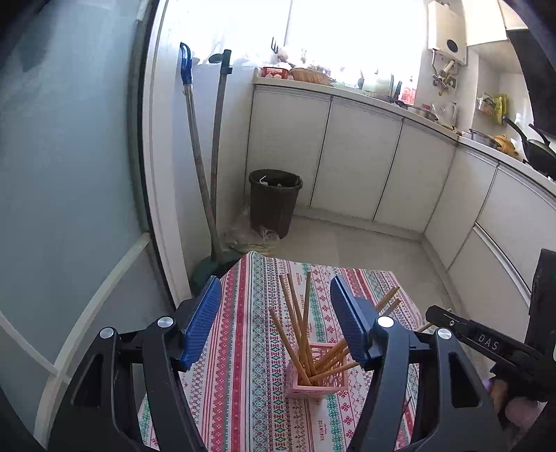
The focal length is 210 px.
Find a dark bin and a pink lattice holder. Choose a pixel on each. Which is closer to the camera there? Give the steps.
Dark bin: pixel (273, 203), depth ~ 96.3 cm
Pink lattice holder: pixel (334, 383), depth ~ 25.2 cm
Comparison: 25.2 < 96.3
Answer: pink lattice holder
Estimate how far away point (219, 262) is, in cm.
64.1
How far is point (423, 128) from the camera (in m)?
0.884
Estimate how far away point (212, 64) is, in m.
0.508
